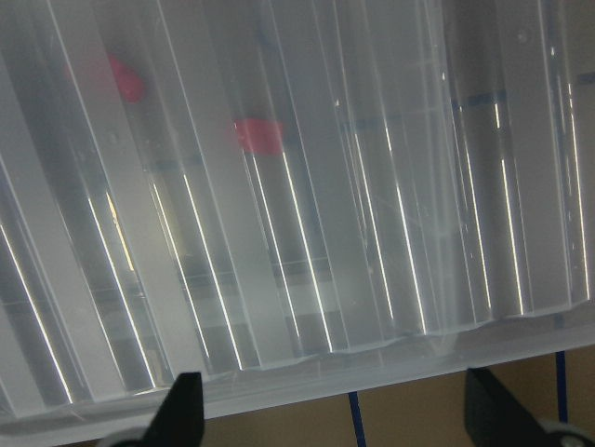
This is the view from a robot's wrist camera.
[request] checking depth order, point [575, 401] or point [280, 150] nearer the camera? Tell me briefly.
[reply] It's point [280, 150].
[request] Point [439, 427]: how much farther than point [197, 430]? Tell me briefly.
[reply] 36.9cm farther.
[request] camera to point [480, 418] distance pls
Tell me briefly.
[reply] About 13.3cm.
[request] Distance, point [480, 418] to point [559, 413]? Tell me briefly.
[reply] Just about 46.9cm.
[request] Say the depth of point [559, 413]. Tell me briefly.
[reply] 49.9cm.
